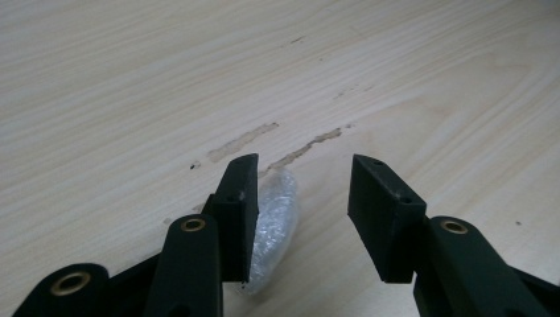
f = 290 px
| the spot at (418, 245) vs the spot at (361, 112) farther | the spot at (361, 112) |
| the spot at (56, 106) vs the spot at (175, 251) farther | the spot at (56, 106) |
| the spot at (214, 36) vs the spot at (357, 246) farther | the spot at (214, 36) |
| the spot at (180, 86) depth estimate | 0.184 m |
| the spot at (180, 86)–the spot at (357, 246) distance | 0.142 m |
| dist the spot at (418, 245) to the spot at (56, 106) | 0.208 m |
